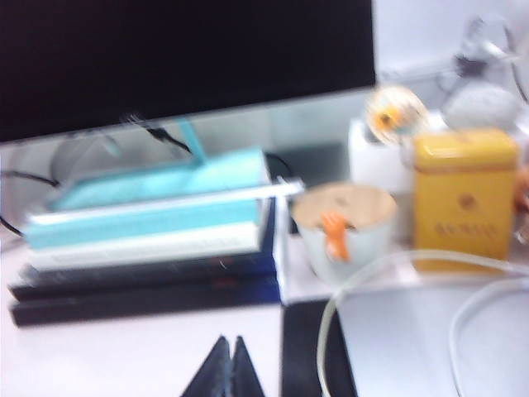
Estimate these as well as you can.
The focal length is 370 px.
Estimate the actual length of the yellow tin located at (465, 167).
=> 119 mm.
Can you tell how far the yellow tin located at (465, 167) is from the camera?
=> 336 mm.
